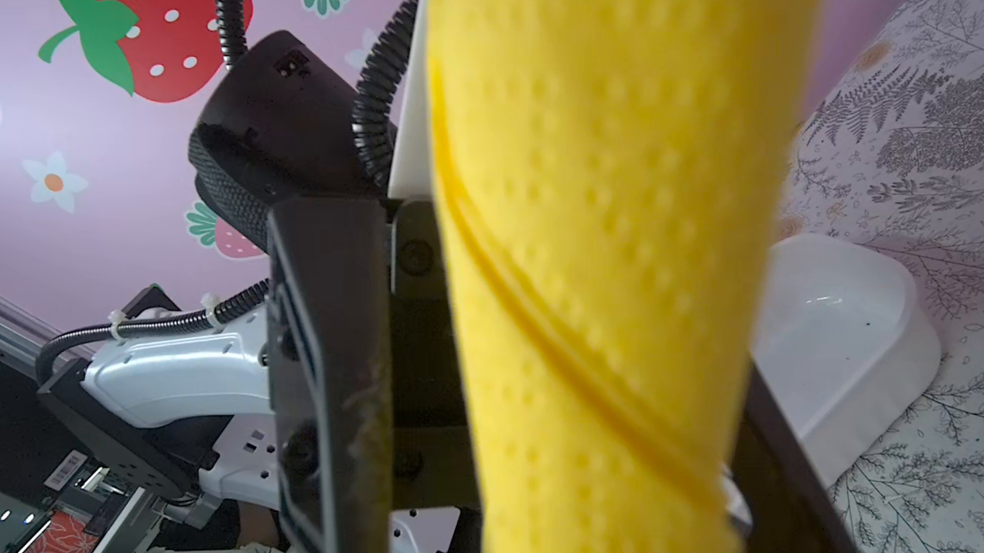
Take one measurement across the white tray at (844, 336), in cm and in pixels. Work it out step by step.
Actual size: about 15.7 cm
Opposite edges: (789, 238), (891, 425)
Size in pixels = sqrt((891 - 789)^2 + (425 - 238)^2) = 213 px
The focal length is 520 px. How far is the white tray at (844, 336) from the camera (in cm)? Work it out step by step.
Depth = focal length * actual size / size in pixels = 520 * 15.7 / 213 = 38.3 cm
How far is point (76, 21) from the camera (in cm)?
54.6
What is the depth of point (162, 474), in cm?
36.6
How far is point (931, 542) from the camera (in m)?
0.298
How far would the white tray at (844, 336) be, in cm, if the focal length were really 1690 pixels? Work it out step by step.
Depth = focal length * actual size / size in pixels = 1690 * 15.7 / 213 = 124.6 cm
